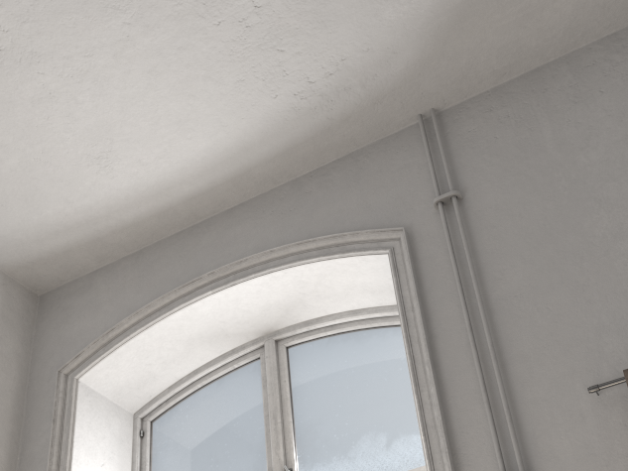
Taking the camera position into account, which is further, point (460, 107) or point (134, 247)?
point (134, 247)

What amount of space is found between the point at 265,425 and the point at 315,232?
3.32ft

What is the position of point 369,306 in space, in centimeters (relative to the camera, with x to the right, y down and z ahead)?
(28, 36, 442)

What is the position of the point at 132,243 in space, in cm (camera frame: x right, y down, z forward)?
(-100, 4, 480)

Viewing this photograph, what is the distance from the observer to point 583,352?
3.23 meters

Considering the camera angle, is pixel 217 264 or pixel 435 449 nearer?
pixel 435 449

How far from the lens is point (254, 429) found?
174 inches

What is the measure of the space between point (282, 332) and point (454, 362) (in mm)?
1367

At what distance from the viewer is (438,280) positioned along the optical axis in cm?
373

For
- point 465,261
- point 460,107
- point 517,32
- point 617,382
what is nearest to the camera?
point 617,382

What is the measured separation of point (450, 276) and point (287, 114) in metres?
1.14

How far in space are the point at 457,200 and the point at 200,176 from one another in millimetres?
1335

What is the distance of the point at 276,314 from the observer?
4532 mm

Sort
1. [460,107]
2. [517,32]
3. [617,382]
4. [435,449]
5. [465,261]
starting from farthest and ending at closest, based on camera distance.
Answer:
[460,107], [517,32], [465,261], [435,449], [617,382]

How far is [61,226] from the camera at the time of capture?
4649 mm

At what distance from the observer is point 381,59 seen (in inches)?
158

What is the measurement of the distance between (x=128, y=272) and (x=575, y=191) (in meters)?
2.40

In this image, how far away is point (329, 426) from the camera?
4204mm

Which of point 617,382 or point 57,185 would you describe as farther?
point 57,185

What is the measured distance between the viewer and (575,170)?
370 cm

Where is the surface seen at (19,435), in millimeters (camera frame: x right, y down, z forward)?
(-1533, 1041, 4471)

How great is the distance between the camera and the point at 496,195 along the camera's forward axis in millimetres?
3829

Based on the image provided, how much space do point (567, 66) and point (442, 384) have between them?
1.59 metres
